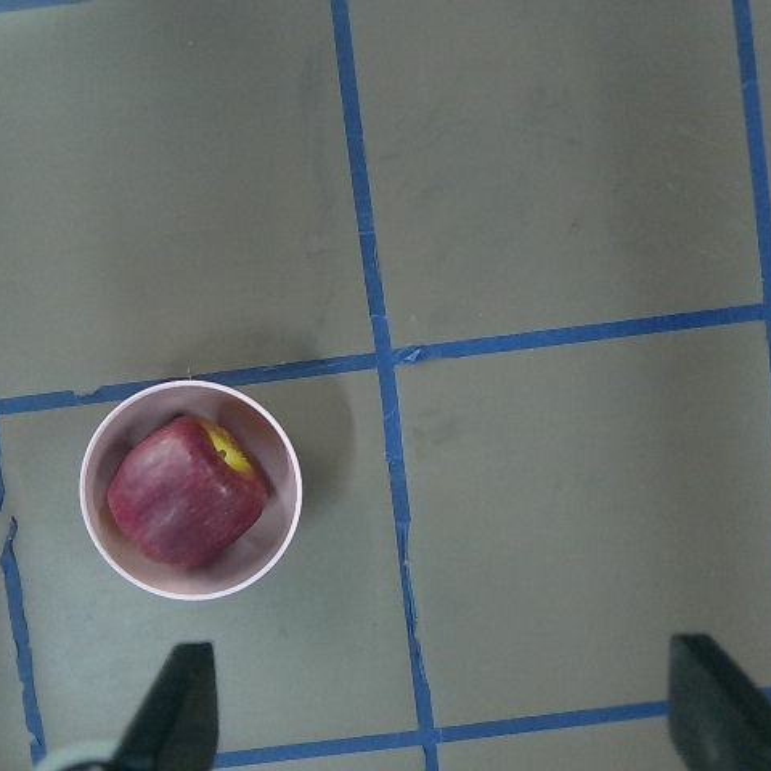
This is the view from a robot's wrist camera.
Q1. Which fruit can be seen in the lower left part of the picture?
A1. A red apple

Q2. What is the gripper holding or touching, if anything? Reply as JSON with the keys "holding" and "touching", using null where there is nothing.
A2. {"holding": null, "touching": null}

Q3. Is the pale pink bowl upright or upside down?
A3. Upright

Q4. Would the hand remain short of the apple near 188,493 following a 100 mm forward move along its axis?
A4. yes

